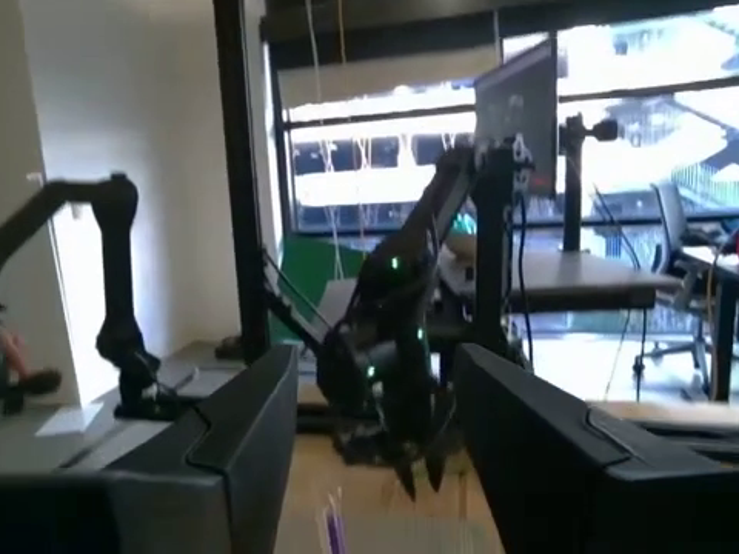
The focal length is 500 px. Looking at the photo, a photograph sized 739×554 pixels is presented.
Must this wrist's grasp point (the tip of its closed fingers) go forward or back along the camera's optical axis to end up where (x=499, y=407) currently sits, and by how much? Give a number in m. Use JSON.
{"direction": "back", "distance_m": 0.025}

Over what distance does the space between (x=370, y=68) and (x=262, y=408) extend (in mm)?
3709

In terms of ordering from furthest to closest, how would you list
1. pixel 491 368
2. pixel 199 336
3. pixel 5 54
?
pixel 199 336 → pixel 5 54 → pixel 491 368

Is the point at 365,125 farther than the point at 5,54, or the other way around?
the point at 365,125

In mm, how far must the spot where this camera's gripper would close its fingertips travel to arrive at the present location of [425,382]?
406

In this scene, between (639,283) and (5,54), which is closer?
(639,283)

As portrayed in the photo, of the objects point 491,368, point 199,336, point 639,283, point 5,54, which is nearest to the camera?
point 491,368

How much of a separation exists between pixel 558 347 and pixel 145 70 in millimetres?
3320

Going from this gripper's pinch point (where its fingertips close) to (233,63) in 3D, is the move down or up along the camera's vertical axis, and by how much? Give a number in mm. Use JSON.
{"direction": "up", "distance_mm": 322}

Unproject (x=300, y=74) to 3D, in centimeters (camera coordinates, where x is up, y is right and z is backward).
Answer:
(146.0, -49.8, -355.3)

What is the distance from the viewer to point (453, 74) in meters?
3.397

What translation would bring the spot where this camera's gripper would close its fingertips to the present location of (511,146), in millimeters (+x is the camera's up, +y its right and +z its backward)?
(182, 175, -528)

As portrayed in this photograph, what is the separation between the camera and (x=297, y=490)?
0.638 metres

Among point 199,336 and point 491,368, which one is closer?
point 491,368

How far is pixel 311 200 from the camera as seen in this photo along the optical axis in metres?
3.765

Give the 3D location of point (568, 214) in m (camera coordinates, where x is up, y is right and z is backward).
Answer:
(0.189, 0.598, -1.543)

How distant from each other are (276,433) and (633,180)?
3.791 m

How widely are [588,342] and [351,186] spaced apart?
6.478ft

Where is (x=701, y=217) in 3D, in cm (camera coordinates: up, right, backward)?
(38.6, 214.9, -336.5)

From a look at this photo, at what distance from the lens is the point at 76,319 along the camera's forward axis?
279.2cm

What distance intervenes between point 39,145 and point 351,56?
207.5 centimetres

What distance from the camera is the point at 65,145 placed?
8.667 ft

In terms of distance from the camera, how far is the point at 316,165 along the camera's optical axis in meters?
3.700

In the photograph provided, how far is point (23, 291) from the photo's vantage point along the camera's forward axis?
8.965 ft

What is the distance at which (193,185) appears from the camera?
3.548m

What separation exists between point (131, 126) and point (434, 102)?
202.1 cm

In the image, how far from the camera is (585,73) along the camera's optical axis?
330.2 cm
